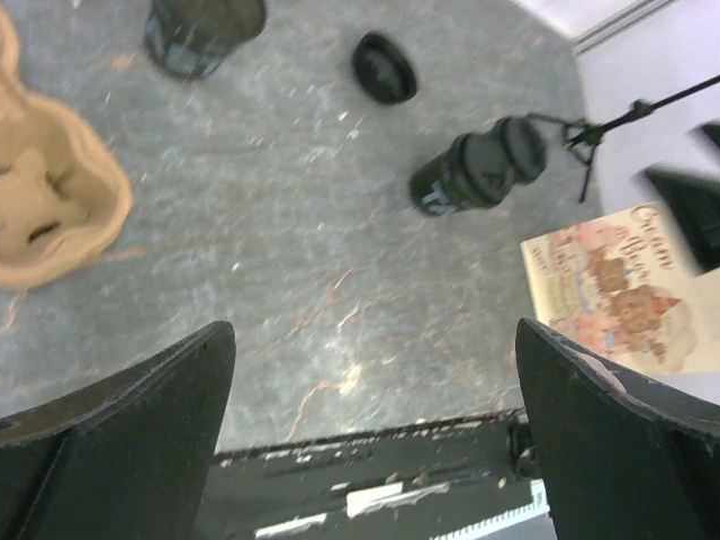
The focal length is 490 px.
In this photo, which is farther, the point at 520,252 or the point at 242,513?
the point at 520,252

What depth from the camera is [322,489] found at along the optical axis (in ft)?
1.49

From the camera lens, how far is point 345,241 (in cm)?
53.1

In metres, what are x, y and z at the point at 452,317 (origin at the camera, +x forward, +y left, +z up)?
(0.605, -0.116, -0.060)

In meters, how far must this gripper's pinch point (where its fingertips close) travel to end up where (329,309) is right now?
0.35

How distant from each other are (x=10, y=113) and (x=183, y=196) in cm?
14.5

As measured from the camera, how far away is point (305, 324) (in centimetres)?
48.0

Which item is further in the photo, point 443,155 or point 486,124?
point 486,124

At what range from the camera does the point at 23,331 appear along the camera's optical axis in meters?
0.35

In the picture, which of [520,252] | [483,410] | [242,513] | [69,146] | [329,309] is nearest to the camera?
[69,146]

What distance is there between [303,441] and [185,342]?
14.10 inches

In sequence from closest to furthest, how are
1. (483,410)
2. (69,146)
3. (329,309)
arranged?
(69,146) < (329,309) < (483,410)

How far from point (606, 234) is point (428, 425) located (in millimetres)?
340

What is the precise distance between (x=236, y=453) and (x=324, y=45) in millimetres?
450

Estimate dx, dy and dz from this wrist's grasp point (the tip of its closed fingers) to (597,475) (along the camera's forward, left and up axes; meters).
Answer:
(-0.057, -0.042, -0.021)

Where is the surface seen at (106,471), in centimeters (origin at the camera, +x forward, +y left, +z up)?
(8.1, 4.2, -3.3)

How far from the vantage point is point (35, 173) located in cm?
33.4

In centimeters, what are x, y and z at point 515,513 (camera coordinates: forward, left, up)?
(59.7, -19.5, -30.5)

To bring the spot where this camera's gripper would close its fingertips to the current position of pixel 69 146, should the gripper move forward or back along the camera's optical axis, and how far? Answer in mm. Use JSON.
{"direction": "forward", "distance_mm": 170}

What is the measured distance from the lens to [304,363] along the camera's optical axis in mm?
472

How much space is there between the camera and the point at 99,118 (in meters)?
0.41

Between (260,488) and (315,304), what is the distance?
17.5 cm

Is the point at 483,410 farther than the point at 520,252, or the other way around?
the point at 520,252

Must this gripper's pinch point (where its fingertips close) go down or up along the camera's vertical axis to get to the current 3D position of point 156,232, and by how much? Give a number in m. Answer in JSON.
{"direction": "up", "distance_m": 0.051}

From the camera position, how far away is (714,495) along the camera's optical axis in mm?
60

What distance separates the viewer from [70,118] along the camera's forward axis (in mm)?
317

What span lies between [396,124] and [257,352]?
34.0 centimetres
